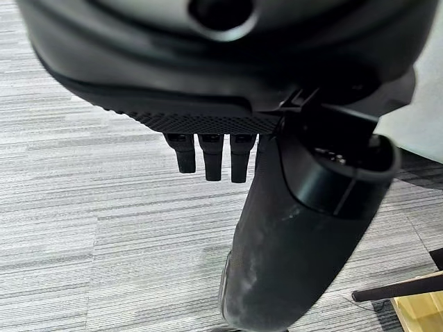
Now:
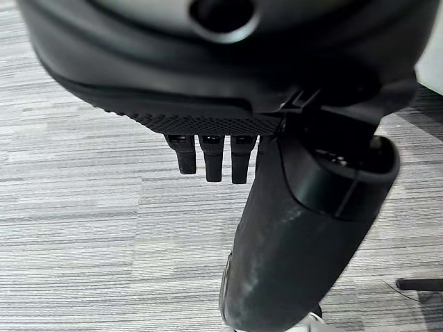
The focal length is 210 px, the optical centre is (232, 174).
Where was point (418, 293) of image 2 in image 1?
[372, 303]
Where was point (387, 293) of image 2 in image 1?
[346, 307]
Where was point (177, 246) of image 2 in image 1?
[138, 288]
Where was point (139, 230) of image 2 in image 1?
[94, 275]
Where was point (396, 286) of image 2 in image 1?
[353, 299]
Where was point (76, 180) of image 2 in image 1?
[21, 224]
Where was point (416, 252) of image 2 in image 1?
[364, 264]
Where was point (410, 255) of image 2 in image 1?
[359, 268]
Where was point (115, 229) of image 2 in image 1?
[66, 276]
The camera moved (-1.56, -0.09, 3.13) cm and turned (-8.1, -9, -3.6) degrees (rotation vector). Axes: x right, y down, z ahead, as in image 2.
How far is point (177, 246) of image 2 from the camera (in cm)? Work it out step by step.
Match in image 1: (138, 288)
Lens distortion: small
With the camera's turn undone = (138, 288) rotated by (8.1, 9, 3.6) degrees = (174, 243)
Parallax in x = 174 - 177 = -3 px, too small to triangulate
Depth ≈ 56.9 cm
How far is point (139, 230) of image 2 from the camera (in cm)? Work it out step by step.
Match in image 1: (94, 275)
Lens distortion: small
With the camera's turn undone = (94, 275) rotated by (8.1, 9, 3.6) degrees = (138, 227)
Parallax in y = 227 - 230 = -3 px, too small to triangulate
Depth ≈ 58.5 cm
